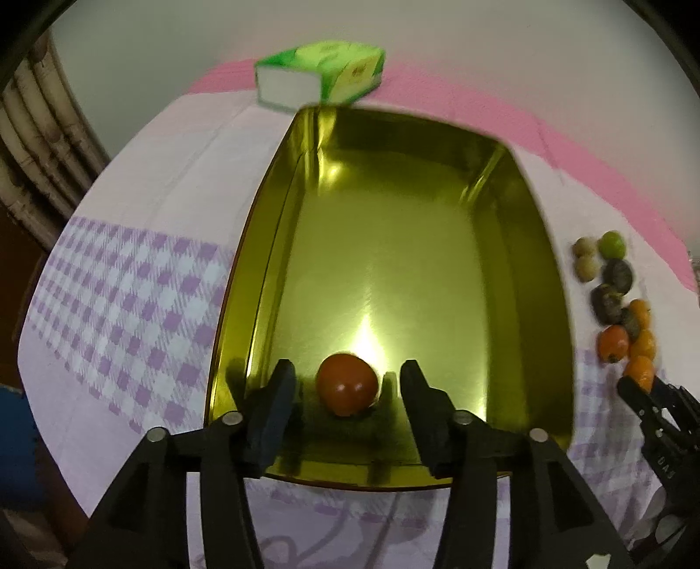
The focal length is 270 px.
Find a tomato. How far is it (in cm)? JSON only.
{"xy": [347, 382], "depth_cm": 11.6}
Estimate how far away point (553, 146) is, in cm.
26.8
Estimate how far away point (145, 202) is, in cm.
18.4
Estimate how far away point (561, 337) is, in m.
0.114
